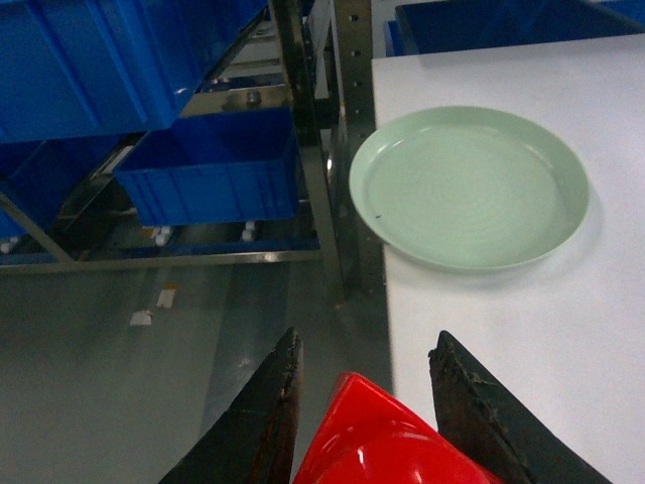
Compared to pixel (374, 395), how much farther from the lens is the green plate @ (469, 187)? 0.280 m.
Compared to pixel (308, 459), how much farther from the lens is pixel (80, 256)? 0.918 m.
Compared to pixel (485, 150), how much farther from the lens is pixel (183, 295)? 0.839 m.
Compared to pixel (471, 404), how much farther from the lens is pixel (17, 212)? 0.784 m.
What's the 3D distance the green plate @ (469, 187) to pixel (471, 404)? 0.317 m.
